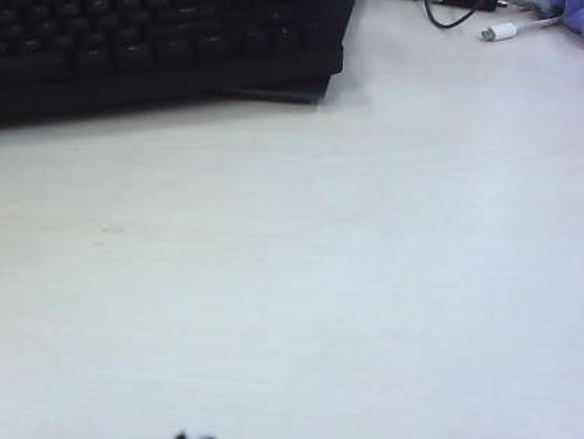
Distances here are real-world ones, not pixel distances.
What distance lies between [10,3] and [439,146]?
28.6 cm

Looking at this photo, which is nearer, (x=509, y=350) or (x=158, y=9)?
(x=509, y=350)

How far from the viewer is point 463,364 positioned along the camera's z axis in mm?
260

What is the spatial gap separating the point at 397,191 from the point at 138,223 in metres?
0.136

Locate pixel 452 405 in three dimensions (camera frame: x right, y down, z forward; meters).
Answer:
(0.059, 0.069, 0.246)

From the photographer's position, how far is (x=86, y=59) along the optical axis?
0.362 m

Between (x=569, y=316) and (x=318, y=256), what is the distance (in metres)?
0.110

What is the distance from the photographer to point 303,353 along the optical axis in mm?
260

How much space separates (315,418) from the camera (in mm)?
239

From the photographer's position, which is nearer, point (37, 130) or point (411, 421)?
point (411, 421)

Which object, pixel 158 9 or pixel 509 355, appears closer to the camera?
pixel 509 355

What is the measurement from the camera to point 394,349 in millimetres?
264

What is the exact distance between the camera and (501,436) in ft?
0.777

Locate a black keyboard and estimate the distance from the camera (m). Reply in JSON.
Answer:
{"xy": [62, 35], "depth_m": 0.377}

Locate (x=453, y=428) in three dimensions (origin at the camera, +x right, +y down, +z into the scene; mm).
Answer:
(58, 75, 238)

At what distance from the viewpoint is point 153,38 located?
384mm

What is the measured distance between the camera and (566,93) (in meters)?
0.434

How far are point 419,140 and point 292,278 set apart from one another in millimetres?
140
